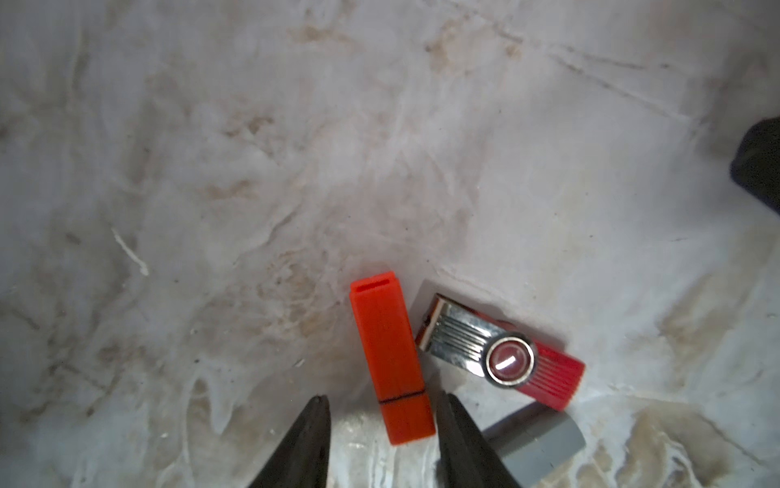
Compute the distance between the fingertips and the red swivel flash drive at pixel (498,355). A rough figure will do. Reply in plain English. The gap is 41 mm.
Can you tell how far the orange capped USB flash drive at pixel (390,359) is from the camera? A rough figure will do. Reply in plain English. About 87 mm.
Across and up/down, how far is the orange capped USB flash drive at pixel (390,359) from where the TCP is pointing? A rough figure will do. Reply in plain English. Jog 1 mm right and 20 mm up.
